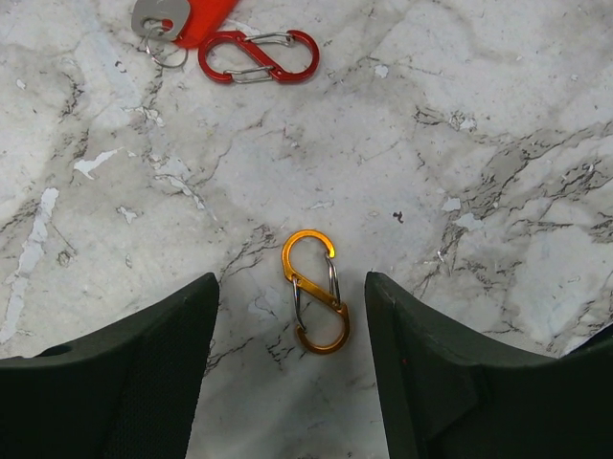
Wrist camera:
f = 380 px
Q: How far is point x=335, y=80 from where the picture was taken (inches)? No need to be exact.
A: From the viewpoint of this photo, point x=335, y=80 is 7 inches away.
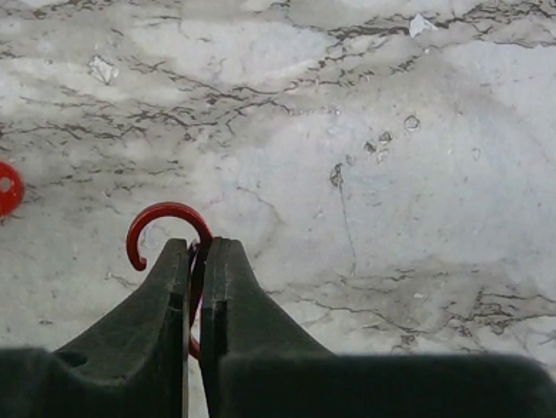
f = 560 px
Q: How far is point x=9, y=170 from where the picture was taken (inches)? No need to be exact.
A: From the viewpoint of this photo, point x=9, y=170 is 8 inches away.
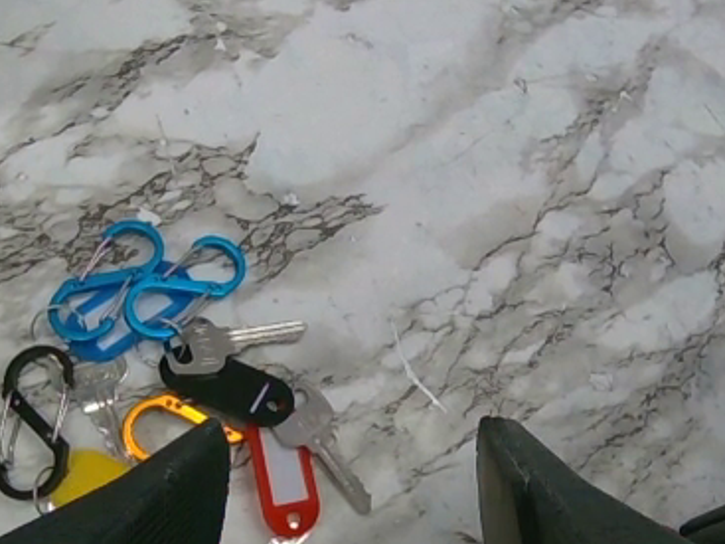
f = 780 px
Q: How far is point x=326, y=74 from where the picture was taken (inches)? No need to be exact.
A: From the viewpoint of this photo, point x=326, y=74 is 13 inches away.
